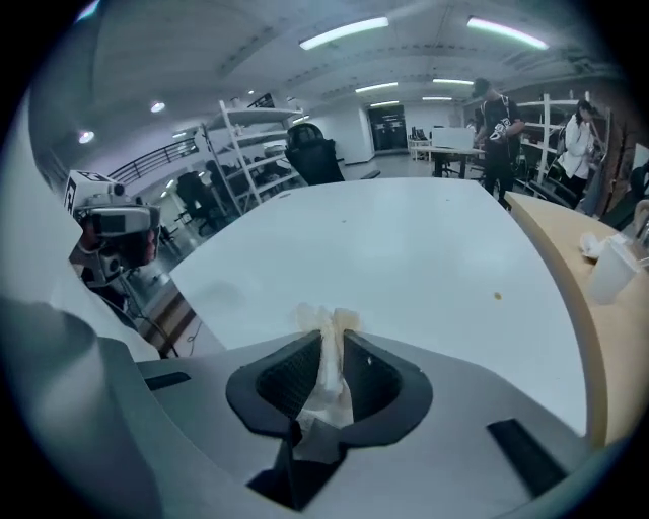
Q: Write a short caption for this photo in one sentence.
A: A robot gripper works at a white table in a large room with shelves and people in the background.
Q: Compared with the spot at (431,294), is the tissue near (328,355) farther from the camera?
A: no
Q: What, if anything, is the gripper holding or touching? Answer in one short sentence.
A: The gripper is holding a crumpled, pale tissue between its black jaws.
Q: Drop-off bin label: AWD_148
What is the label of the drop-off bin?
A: AWD_148
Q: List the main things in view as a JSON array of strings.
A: ["gripper", "crumpled tissue", "white table", "wooden table", "white cup", "white shelves", "office chair", "people", "ceiling lights"]
